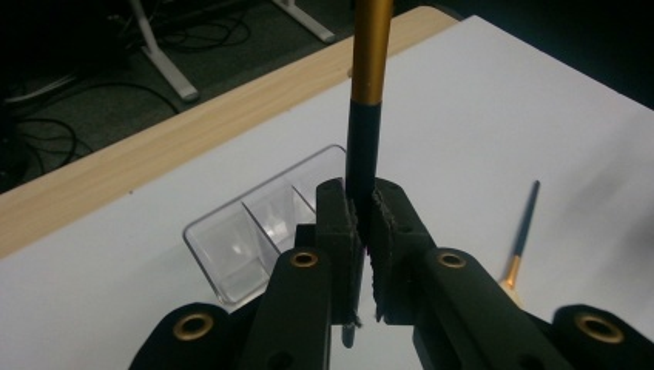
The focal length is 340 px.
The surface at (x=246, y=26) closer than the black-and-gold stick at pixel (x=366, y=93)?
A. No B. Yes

A

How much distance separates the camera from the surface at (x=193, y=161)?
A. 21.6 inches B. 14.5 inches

B

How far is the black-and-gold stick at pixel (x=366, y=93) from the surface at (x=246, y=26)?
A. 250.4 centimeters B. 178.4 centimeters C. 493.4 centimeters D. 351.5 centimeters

B

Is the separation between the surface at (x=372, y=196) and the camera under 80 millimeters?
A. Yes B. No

B

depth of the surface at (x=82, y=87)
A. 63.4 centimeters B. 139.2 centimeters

B

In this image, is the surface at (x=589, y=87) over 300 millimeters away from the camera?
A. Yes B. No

A

